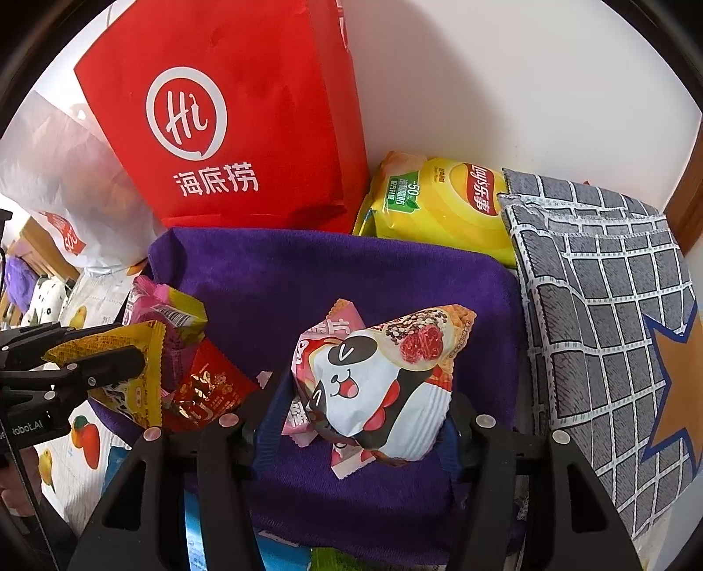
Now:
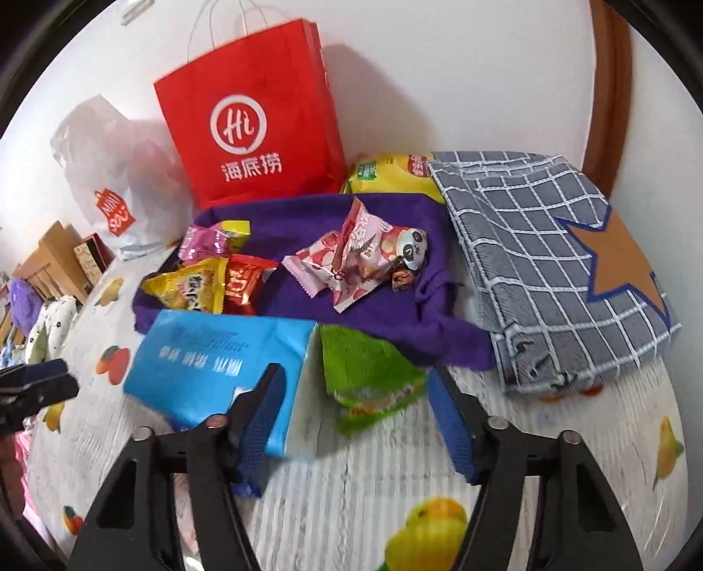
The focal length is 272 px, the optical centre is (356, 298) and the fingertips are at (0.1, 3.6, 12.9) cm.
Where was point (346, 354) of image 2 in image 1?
out of view
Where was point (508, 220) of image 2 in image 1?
[596, 321]
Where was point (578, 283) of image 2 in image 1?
[643, 434]
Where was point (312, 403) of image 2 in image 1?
out of view
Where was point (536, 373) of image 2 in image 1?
out of view
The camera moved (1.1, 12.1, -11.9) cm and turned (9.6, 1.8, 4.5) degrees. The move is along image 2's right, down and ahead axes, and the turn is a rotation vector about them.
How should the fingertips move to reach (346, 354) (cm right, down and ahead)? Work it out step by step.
Match in image 1: out of view, so can't triangulate
Estimated depth: about 14.5 cm
Right of the camera = (x - centre x) * depth / focal length = (346 - 356) * 14.5 / 272 = -0.5 cm
Down from the camera = (y - centre y) * depth / focal length = (354 - 298) * 14.5 / 272 = 3.0 cm
From the fingertips = (right, down, depth) - fingertips = (-0.5, 3.0, 14.5) - (0.1, 3.6, 12.9) = (-0.6, -0.6, 1.6) cm
Is that point where the fingertips would close? no
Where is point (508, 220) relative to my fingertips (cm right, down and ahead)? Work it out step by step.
Match in image 1: (596, 321)
Lens distortion: too large to triangulate
Estimated depth: about 26.8 cm
Right of the camera: about 17.4 cm
Down from the camera: about -9.1 cm
From the fingertips = (right, down, depth) - fingertips = (17.4, -9.1, 26.8) - (0.1, 3.6, 12.9) = (17.3, -12.7, 13.9) cm
Is that point where the fingertips would close? no
